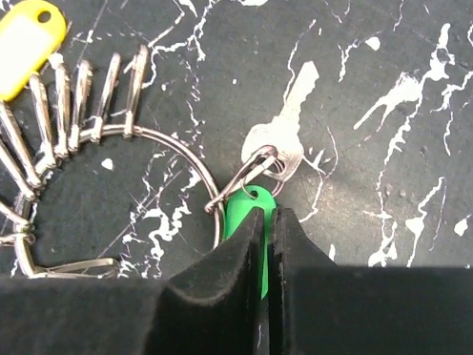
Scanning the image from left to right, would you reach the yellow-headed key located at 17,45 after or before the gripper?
before

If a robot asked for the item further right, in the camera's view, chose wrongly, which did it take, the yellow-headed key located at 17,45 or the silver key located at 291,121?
the yellow-headed key

